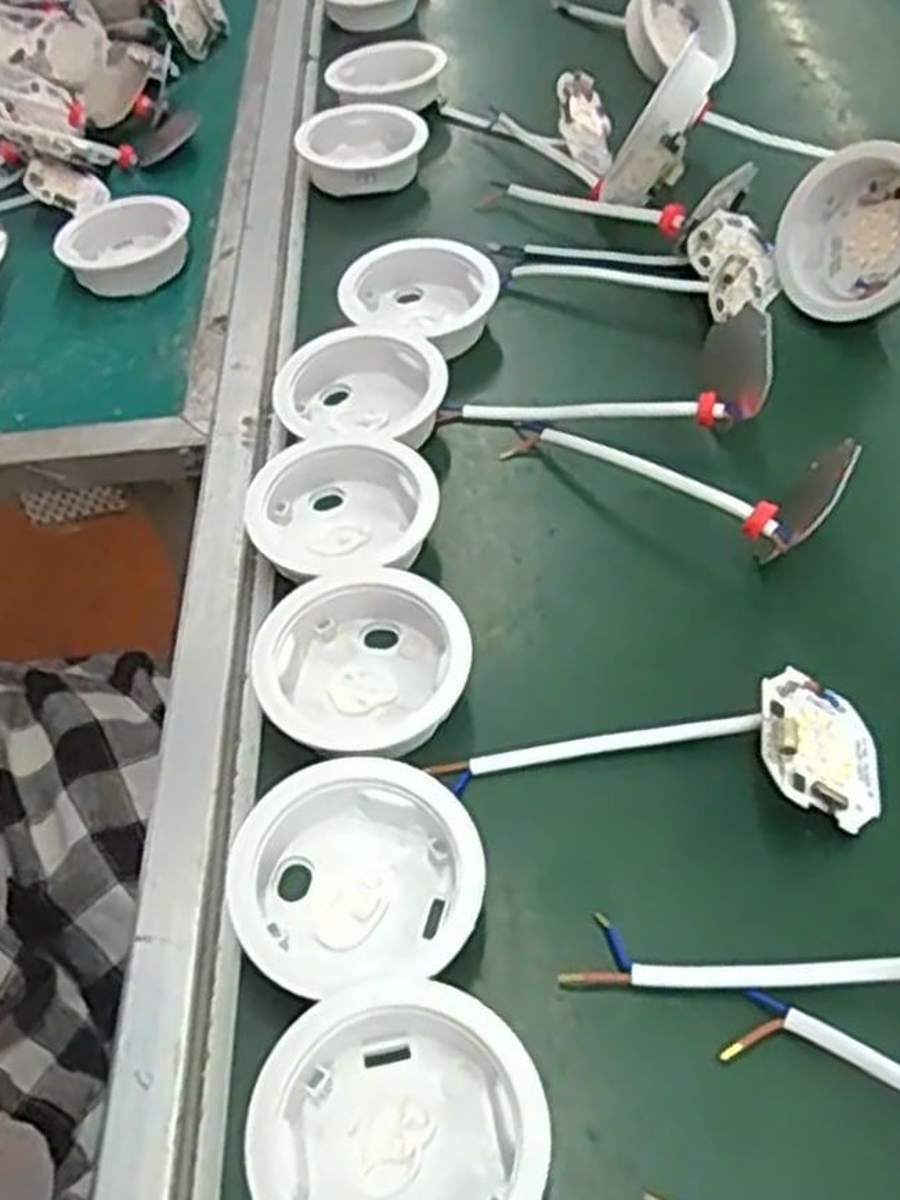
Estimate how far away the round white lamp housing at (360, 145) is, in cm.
59.8
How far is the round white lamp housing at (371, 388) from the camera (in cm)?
45.7
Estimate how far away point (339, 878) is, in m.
0.301
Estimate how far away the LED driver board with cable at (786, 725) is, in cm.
33.5
